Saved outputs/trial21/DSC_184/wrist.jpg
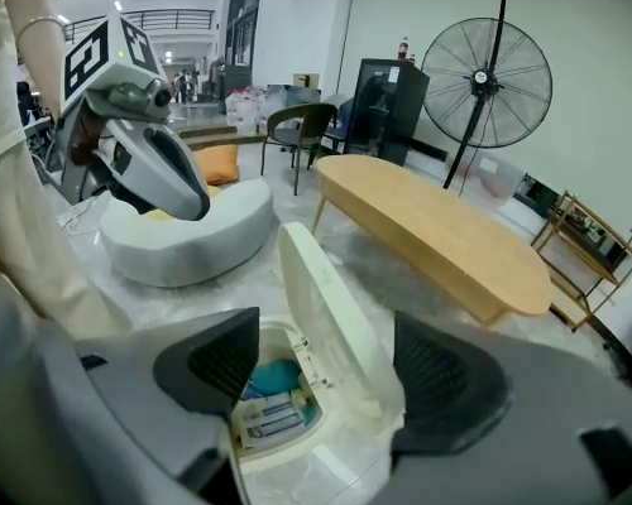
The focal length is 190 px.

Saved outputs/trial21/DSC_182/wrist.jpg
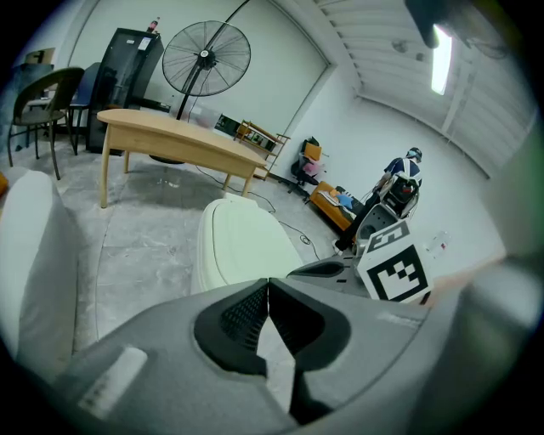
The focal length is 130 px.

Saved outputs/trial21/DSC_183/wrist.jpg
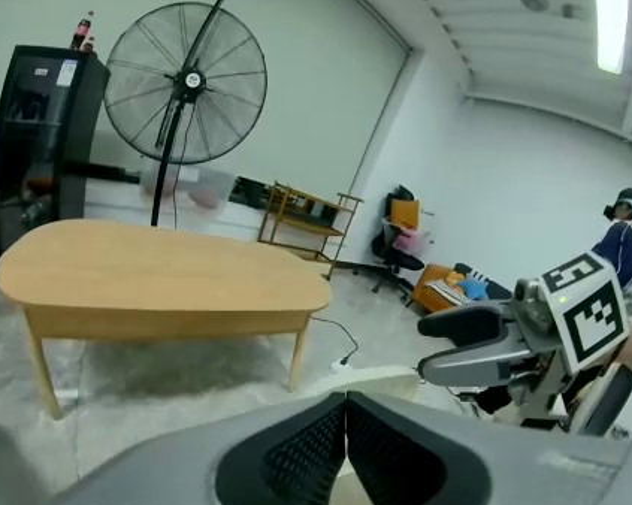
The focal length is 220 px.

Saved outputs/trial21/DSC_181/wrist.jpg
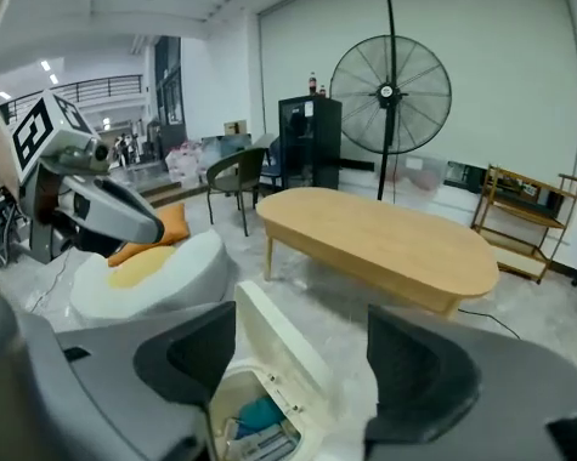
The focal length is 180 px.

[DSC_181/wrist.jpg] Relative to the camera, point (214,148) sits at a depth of 7 ft.
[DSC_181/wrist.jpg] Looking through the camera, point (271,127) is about 8 ft away.
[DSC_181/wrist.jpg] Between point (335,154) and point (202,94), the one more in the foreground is point (335,154).
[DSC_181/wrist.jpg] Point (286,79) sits 6 ft from the camera.
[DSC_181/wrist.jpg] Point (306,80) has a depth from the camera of 6 ft.
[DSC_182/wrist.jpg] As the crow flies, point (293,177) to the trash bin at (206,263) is 10 ft.
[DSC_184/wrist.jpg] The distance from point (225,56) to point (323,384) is 24 ft.
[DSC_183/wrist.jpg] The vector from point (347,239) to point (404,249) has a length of 2 ft.
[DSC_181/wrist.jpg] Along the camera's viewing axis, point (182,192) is 8 ft out.
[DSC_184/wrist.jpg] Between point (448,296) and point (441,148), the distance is 5 ft.
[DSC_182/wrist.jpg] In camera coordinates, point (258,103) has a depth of 5 ft.
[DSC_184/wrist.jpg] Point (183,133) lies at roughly 6 ft from the camera.
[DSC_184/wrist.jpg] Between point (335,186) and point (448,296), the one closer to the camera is point (448,296).
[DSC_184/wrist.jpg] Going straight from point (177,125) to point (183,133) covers 1 ft.
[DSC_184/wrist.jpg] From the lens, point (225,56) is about 12 ft away.
